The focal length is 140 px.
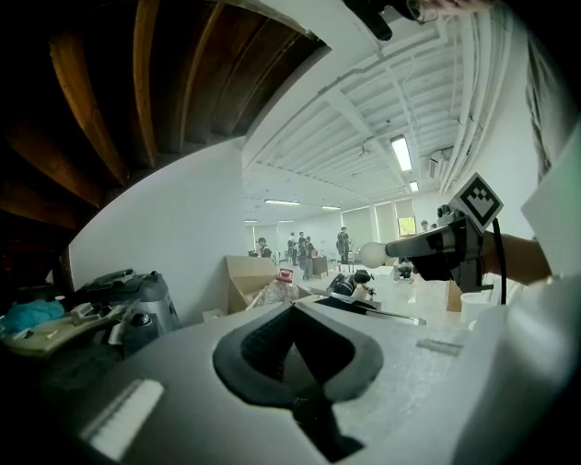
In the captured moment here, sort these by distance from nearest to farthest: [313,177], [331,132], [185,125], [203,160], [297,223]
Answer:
[185,125], [203,160], [331,132], [313,177], [297,223]

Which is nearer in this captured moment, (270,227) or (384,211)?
(384,211)

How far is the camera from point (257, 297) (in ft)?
2.749

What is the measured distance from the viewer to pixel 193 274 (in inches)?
41.22

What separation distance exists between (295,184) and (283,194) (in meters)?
0.694

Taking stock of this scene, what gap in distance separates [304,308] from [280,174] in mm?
2714

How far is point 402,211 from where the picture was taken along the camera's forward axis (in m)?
3.389

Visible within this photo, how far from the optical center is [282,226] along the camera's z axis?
5.002m

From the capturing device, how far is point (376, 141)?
1.430 metres

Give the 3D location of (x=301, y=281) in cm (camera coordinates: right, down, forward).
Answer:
(35.0, 154.9, 424.4)

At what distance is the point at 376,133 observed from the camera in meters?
1.444

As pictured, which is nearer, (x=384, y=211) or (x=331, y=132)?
(x=331, y=132)

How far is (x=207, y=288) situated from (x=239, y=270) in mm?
350

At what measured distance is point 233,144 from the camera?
137.6 centimetres

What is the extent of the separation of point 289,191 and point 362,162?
1.945 metres

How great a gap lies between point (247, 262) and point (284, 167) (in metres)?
1.925

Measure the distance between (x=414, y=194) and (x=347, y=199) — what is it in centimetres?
209.3

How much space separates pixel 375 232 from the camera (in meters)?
3.693

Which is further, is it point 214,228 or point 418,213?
point 418,213

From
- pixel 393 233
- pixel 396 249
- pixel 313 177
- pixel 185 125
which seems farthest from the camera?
pixel 393 233

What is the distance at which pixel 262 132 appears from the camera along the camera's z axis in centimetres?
124.3

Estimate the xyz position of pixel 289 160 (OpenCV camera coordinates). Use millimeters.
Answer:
(-16, -1250, 2257)

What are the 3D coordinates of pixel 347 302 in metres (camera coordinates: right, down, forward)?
(0.303, 0.372, 0.660)
